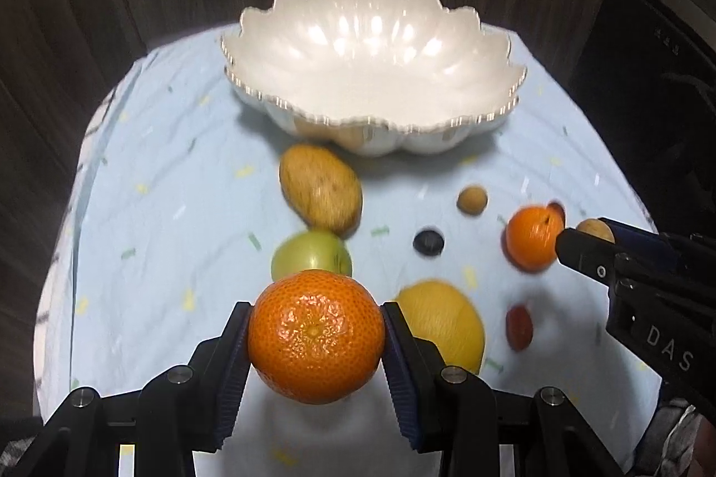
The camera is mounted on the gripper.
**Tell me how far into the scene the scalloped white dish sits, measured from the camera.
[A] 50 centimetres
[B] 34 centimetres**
[B] 34 centimetres

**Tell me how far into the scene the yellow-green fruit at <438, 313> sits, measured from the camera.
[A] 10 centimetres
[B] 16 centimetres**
[B] 16 centimetres

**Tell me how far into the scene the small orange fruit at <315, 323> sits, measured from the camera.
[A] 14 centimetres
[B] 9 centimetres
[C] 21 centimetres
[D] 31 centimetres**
[B] 9 centimetres

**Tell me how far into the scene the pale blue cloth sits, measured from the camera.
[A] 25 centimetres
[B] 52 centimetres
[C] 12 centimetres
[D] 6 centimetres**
[A] 25 centimetres

